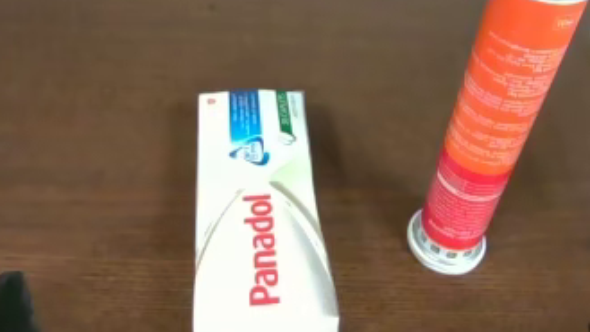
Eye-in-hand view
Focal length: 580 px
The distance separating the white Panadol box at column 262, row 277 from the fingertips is 12 centimetres.
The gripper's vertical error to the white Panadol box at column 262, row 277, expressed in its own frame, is 8 centimetres down.
